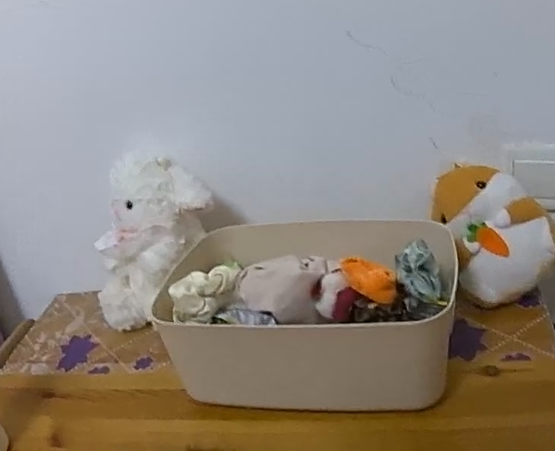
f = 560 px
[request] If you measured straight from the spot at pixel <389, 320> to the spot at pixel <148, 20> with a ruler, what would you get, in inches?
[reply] approx. 17.6 inches
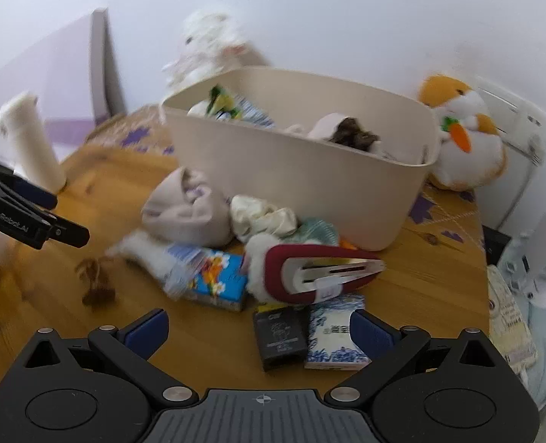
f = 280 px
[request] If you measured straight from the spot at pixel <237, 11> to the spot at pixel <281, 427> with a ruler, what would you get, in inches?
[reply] approx. 21.3 inches
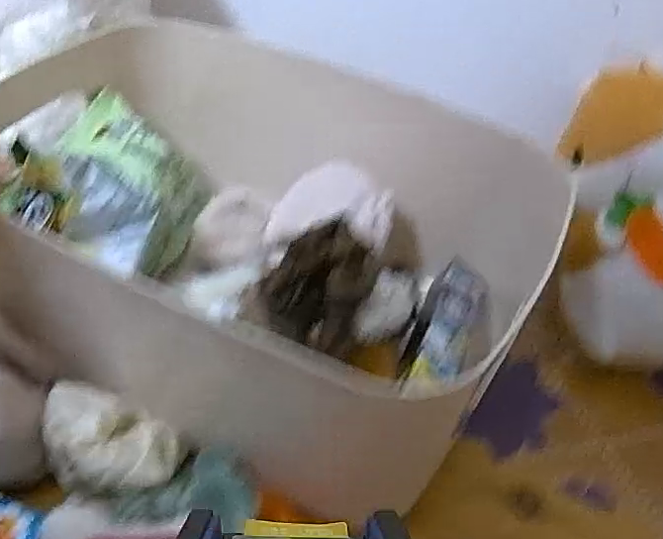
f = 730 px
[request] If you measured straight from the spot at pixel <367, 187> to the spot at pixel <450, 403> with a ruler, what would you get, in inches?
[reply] approx. 6.9 inches
